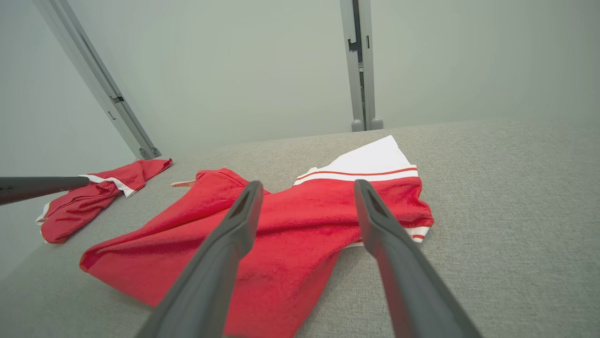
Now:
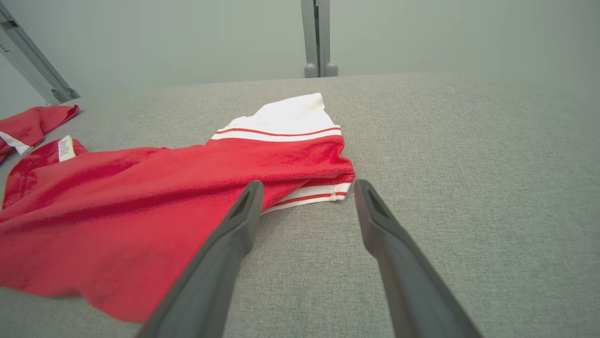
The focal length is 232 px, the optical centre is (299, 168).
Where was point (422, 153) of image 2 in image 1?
[484, 191]
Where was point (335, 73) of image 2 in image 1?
[381, 127]
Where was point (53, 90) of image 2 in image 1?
[141, 149]
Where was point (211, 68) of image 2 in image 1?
[269, 128]
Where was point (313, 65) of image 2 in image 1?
[359, 121]
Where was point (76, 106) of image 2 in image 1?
[170, 159]
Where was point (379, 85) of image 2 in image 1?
[430, 133]
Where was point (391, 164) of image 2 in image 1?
[454, 201]
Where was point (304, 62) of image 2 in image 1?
[351, 118]
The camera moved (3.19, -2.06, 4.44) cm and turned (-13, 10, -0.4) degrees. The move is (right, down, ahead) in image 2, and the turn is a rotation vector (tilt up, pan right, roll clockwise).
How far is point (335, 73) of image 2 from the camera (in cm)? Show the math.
Same point in image 1: (381, 127)
Lens distortion: small
Without the rotation = (381, 127) rotated by (13, -10, 0.4) degrees = (342, 73)
Disparity in x = 342 − 335 = 7 px, too small to triangulate
Estimated depth ≈ 78.1 cm
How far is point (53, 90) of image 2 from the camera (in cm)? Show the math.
Same point in image 1: (141, 149)
Lens distortion: too large to triangulate
Estimated depth ≈ 84.9 cm
